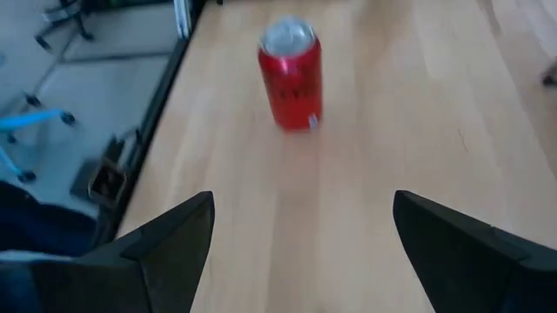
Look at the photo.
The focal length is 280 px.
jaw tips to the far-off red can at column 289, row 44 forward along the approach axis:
193 millimeters
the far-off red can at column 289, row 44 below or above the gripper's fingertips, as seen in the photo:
above
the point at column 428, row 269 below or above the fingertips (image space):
below
